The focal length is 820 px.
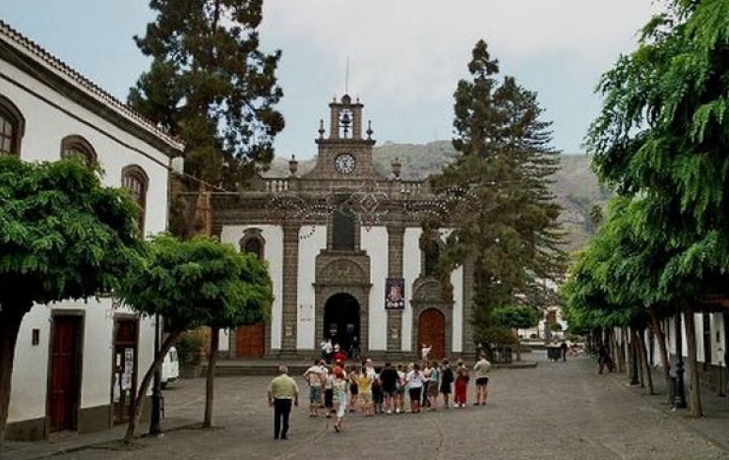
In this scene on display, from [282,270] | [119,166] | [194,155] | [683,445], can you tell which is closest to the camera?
[683,445]

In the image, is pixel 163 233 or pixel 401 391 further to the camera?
pixel 401 391

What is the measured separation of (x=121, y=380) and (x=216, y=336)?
7.87ft

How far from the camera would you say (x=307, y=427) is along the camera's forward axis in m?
19.0

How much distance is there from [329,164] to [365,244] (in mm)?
4900

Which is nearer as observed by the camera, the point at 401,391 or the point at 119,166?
the point at 119,166

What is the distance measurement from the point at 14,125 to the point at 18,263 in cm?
514

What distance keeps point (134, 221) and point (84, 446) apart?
520 centimetres

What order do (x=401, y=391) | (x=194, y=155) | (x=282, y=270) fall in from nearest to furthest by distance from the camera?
(x=401, y=391) → (x=194, y=155) → (x=282, y=270)

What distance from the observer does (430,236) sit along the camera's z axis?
42819mm

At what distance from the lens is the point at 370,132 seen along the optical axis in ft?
148

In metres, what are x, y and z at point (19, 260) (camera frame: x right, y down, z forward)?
(-4.31, 0.38, 10.22)

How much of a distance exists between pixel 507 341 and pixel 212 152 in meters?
18.1

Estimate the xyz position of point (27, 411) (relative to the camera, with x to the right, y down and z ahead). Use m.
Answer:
(-6.15, 3.30, 14.92)

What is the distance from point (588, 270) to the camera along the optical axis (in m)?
23.0

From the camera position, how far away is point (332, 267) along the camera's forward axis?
4416cm

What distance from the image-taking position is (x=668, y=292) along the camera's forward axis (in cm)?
1584

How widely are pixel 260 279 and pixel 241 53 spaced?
2113cm

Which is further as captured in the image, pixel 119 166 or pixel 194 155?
pixel 194 155

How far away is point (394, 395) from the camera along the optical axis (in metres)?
23.0

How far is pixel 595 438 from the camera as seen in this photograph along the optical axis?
15.5m

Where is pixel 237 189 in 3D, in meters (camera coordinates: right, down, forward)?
(-5.91, -1.88, 38.27)

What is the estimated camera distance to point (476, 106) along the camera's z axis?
4459 centimetres
